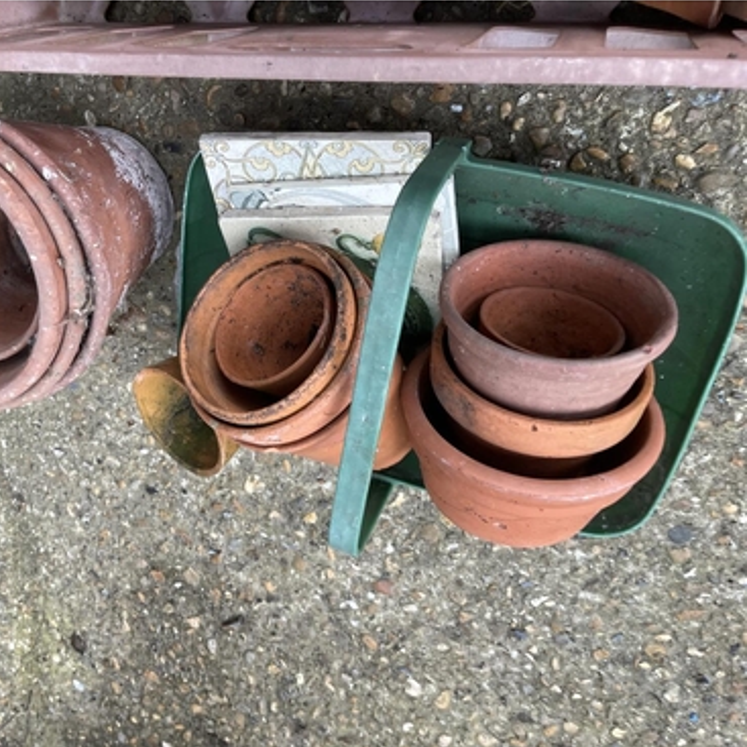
Looking at the small terracotta pot at <520, 493> and the point at <631, 615>, what sits nearer the lens is the small terracotta pot at <520, 493>.
When the point at <283, 625> and the green plastic tub handle are compared by camera distance, the farther is the point at <283, 625>.
The point at <332, 737> has a depth from the camera of 120 cm.
